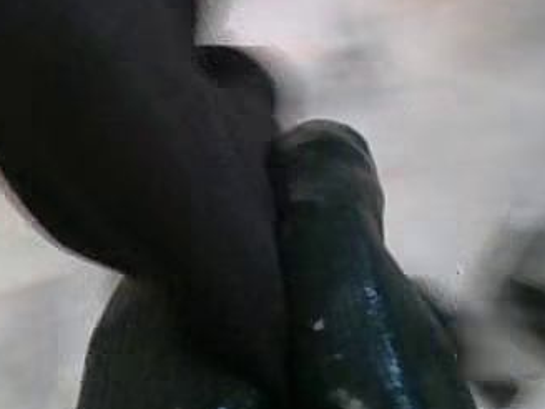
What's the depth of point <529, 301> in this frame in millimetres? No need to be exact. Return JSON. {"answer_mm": 422}
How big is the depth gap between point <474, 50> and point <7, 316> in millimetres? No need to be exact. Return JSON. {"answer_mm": 126}
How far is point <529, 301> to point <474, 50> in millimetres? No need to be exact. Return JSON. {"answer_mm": 557}
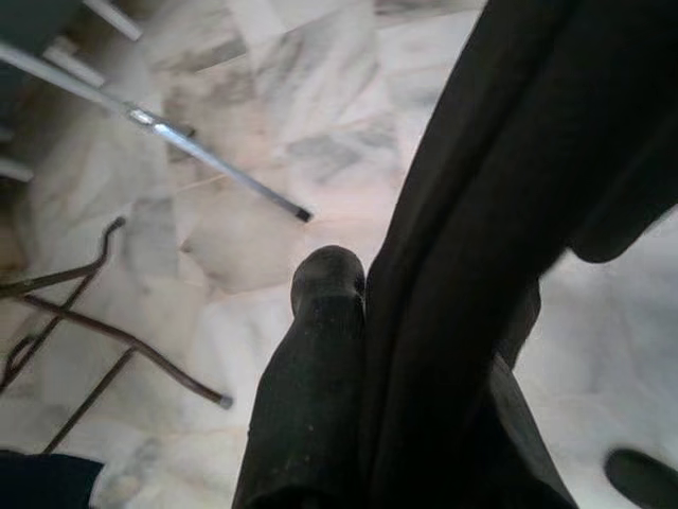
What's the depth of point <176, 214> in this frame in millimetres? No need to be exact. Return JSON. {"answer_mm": 1052}
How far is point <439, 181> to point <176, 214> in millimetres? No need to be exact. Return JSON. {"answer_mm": 1077}
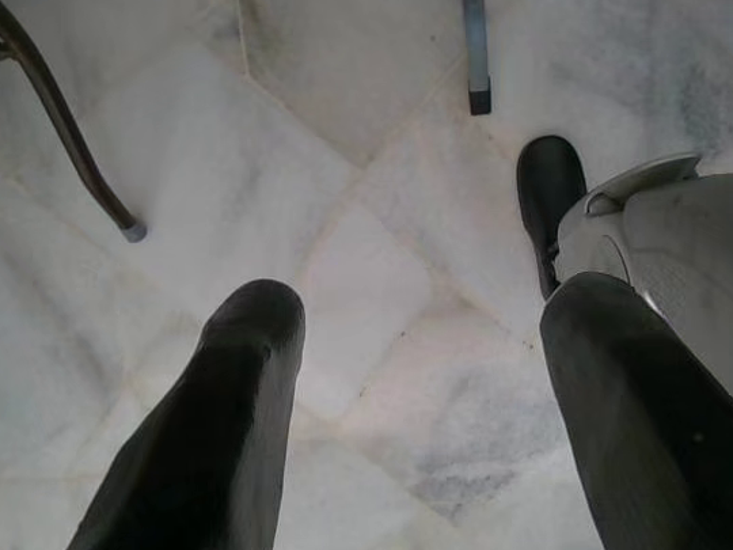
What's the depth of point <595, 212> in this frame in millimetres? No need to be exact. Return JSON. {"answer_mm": 335}
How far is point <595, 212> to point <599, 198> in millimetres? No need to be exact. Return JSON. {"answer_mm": 12}
